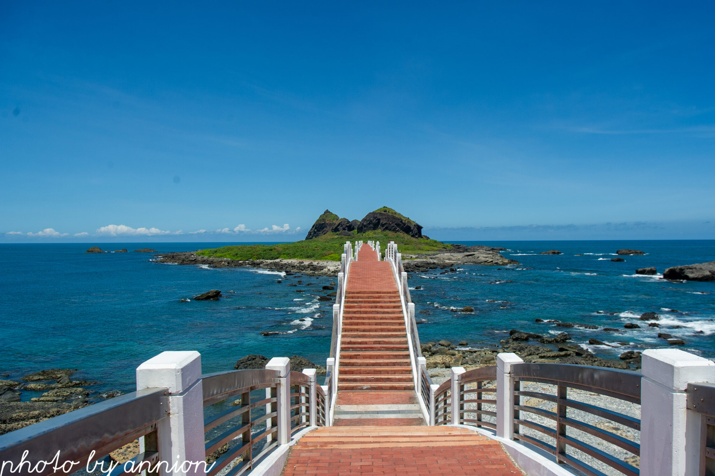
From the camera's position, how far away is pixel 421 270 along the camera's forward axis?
210 feet

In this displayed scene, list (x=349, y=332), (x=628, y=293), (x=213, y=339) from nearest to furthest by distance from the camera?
(x=349, y=332) < (x=213, y=339) < (x=628, y=293)

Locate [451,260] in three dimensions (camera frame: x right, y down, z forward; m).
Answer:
(18.54, 4.60, 78.80)

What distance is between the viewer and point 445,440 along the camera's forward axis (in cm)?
592

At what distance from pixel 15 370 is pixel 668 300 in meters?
51.9

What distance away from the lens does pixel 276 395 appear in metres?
5.32

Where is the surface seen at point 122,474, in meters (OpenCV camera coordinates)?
(-1.24, 1.26, 2.20)

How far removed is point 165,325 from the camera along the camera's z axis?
103 ft

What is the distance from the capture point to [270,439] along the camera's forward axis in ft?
17.2

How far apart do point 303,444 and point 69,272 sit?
90.0m

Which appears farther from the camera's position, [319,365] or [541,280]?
[541,280]

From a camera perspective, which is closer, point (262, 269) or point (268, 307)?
point (268, 307)

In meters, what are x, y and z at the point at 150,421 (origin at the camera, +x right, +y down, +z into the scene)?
(-1.17, 1.05, 2.35)

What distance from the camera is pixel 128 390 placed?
17957mm

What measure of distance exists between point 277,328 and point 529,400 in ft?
60.8

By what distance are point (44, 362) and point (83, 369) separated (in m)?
3.54

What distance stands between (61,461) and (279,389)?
365cm

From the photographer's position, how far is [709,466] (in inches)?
94.8

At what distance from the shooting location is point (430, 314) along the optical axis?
32565 millimetres

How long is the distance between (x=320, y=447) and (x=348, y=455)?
56 centimetres

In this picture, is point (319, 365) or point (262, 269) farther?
point (262, 269)

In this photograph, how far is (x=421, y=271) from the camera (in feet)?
207

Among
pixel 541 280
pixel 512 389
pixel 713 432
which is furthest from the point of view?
pixel 541 280
